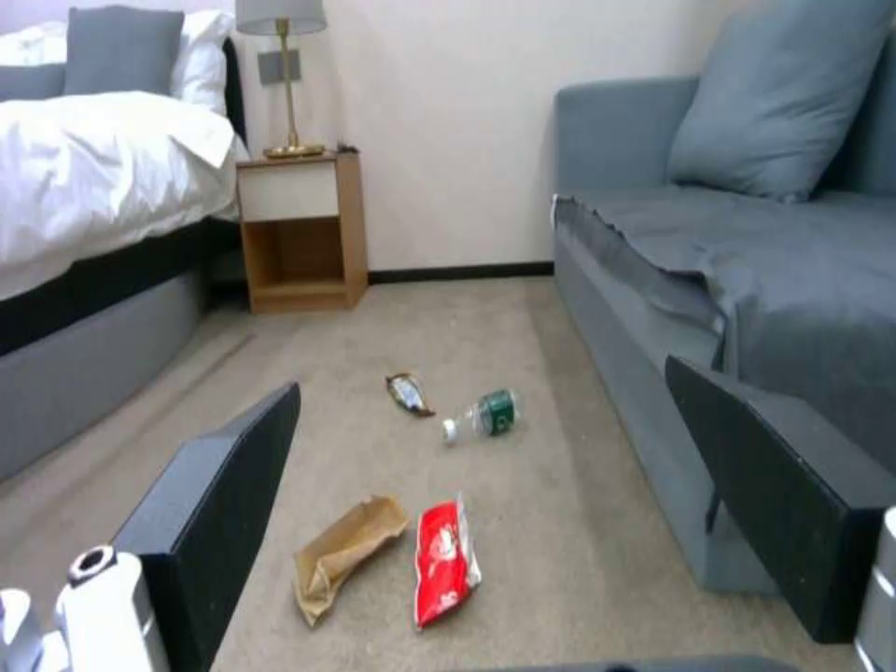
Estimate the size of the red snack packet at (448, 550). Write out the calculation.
Real size ≈ 14.6 cm
Opposite edges: (447, 610), (449, 501)
Size in the image = √((449 - 447)² + (610 - 501)²) = 109 px
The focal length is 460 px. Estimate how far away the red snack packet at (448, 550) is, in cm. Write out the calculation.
Depth = focal length · real size / size in the image = 460 · 14.6 / 109 = 61.6 cm
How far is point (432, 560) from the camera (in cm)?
62.9
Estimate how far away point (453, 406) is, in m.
1.078
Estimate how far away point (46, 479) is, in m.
0.919
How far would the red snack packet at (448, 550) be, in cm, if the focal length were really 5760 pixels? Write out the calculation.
Depth = focal length · real size / size in the image = 5760 · 14.6 / 109 = 771.5 cm
